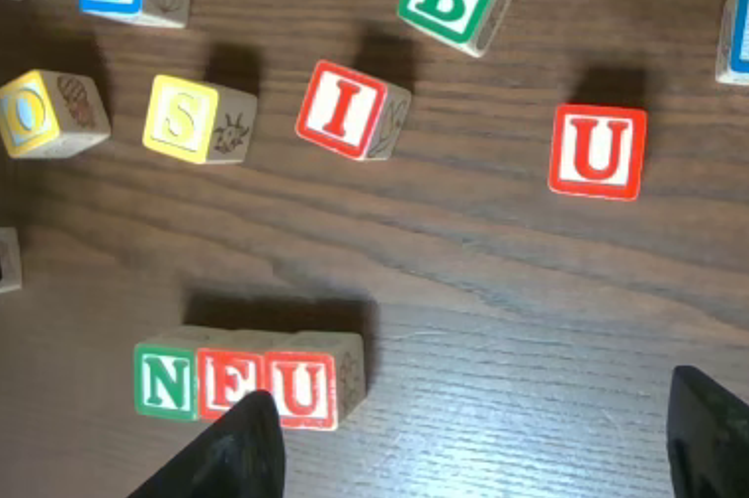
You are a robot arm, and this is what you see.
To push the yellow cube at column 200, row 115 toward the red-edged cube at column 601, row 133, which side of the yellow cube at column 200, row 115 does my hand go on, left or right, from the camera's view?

left

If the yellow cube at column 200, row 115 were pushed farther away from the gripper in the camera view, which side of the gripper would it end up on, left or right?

left

